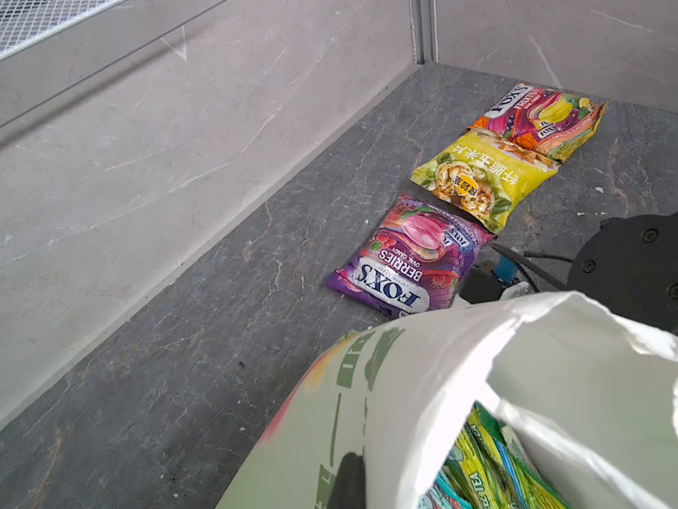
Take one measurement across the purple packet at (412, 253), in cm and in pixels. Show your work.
Actual size ≈ 13.3 cm
Opposite edges: (377, 309), (442, 209)
Size in pixels = sqrt((442 - 377)^2 + (309 - 209)^2) = 119 px
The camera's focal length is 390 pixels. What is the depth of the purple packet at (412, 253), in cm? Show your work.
Depth = focal length * actual size / size in pixels = 390 * 13.3 / 119 = 43.6 cm
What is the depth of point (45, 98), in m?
0.382
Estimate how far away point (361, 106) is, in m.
0.721
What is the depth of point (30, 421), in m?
0.427
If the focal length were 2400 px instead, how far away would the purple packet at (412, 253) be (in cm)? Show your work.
Depth = focal length * actual size / size in pixels = 2400 * 13.3 / 119 = 268.2 cm
